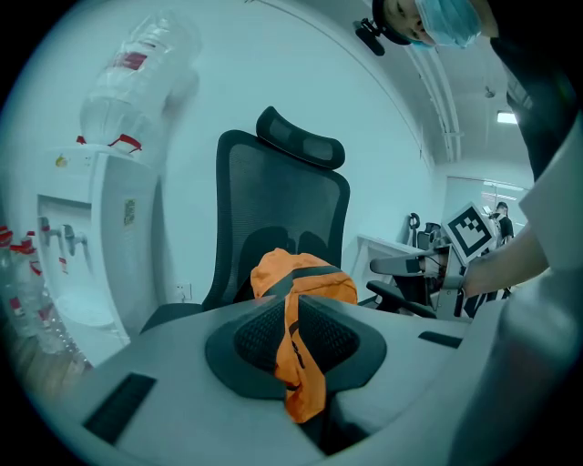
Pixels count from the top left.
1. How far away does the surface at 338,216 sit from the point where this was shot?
55.7cm
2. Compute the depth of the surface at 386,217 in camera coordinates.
110.2cm
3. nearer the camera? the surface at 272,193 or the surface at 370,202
the surface at 272,193
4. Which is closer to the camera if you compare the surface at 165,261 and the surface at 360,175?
the surface at 165,261
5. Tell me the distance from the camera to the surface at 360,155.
78.4cm
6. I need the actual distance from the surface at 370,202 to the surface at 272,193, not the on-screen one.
82.6cm
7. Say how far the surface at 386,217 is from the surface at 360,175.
55.4cm
